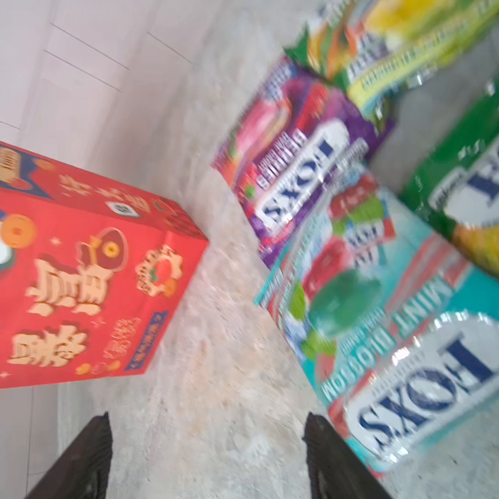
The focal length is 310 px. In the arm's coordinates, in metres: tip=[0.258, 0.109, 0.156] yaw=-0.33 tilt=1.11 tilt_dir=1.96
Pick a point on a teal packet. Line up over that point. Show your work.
Teal packet: pixel (405, 354)
Spot straight below the gripper: (381, 394)
Offset right in the image ≈ 0.015 m
Offset up in the image ≈ 0.019 m
Image right, in the arm's axes = (cos(yaw), sin(yaw)) = (cos(-0.33), sin(-0.33)) = (0.946, -0.324)
Image up, in the arm's axes = (-sin(yaw), cos(yaw)) = (0.324, 0.946)
Move = offset right × image right + offset up × image up = 0.015 × (0.946, -0.324) + 0.019 × (0.324, 0.946) = (0.020, 0.013) m
Goal = tip + move = (0.258, 0.109) + (0.020, 0.013) = (0.278, 0.122) m
Distance to move = √(0.020² + 0.013²) = 0.024 m
Lined up to begin with (within 0.02 m)? 0.024 ≥ 0.02, so no
